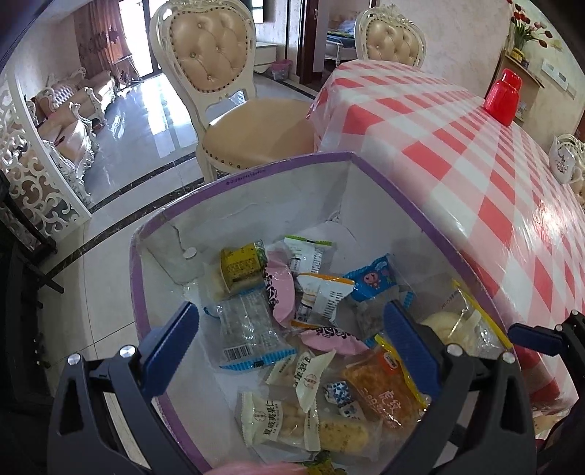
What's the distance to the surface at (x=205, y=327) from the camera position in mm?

231mm or so.

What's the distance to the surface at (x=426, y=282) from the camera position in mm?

206mm or so.

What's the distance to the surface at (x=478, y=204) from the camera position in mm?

186mm or so.

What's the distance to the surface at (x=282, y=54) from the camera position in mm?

2155mm or so.

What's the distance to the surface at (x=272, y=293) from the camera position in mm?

228mm or so.

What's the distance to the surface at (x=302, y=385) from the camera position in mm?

170mm or so.

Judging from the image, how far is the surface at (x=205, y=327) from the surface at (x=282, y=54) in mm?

I'd say 3135mm.

